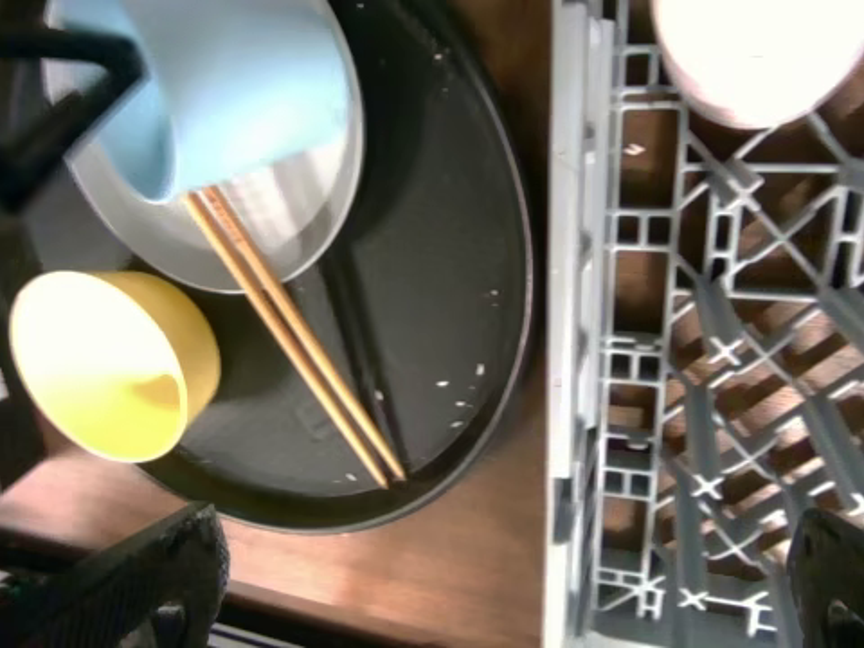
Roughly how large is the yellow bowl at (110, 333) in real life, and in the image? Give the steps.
Real size: about 12.0 cm
Edges: (18, 367), (218, 367)
Apparent size = 218 - 18 = 200 px
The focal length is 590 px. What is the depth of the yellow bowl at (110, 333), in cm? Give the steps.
Depth = focal length * real size / apparent size = 590 * 12.0 / 200 = 35.4 cm
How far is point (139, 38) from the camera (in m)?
0.21
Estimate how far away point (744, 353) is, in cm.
27.3
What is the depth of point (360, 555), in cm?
40.2
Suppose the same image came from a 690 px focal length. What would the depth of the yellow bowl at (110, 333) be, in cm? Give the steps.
Depth = focal length * real size / apparent size = 690 * 12.0 / 200 = 41.4 cm
